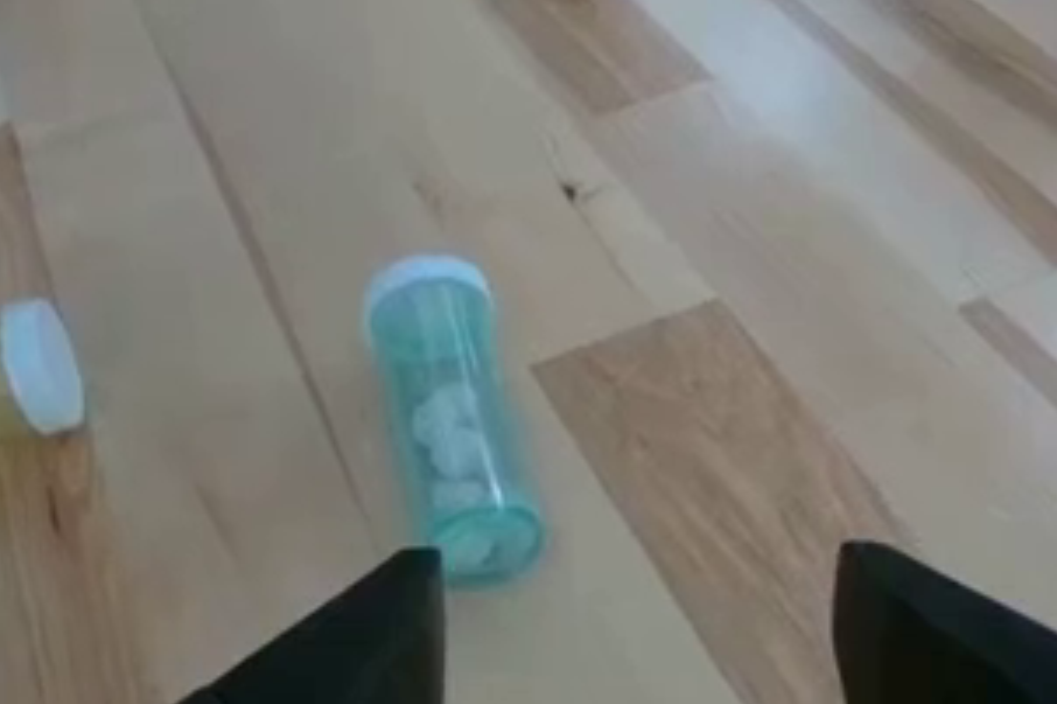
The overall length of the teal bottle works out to 6.5 centimeters.
